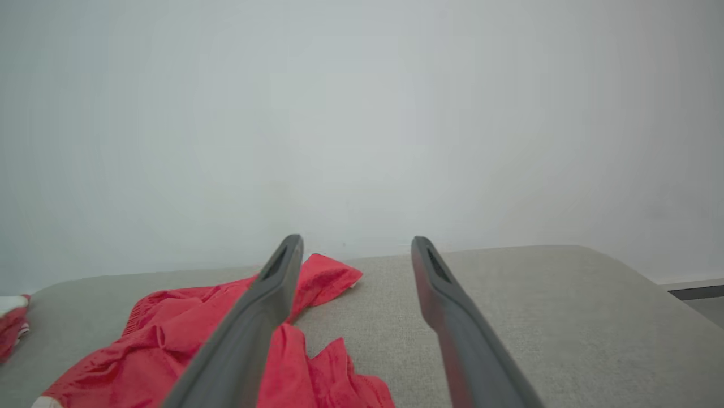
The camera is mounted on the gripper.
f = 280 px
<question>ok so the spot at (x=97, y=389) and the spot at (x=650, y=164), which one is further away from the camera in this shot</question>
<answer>the spot at (x=650, y=164)</answer>
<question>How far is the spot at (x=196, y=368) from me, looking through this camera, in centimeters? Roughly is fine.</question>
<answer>6 centimetres</answer>
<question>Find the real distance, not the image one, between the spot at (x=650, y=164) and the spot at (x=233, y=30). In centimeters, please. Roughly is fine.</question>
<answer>95 centimetres</answer>
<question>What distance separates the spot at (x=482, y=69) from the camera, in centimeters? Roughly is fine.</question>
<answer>56 centimetres</answer>
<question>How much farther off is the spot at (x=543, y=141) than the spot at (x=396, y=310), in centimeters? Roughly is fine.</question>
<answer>28 centimetres</answer>
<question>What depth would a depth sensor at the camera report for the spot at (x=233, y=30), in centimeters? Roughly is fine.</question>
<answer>58 centimetres</answer>
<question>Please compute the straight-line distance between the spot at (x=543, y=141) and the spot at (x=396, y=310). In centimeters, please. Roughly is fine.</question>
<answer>53 centimetres</answer>
